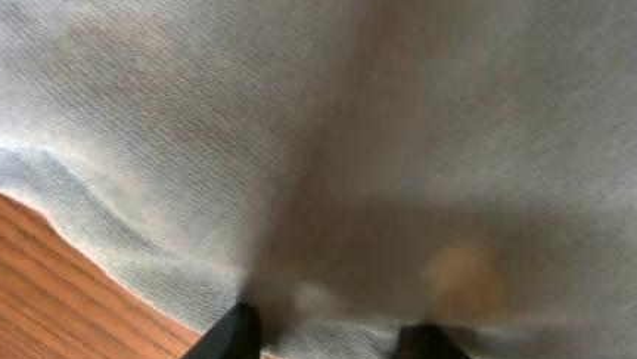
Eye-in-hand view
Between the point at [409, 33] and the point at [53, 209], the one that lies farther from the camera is the point at [53, 209].
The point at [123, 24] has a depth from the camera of 84 millimeters.
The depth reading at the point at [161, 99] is 88 millimeters.
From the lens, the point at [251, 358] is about 96 millimeters away.
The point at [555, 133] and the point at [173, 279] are 83 millimeters apart.
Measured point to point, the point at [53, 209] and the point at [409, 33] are 86 millimeters apart.
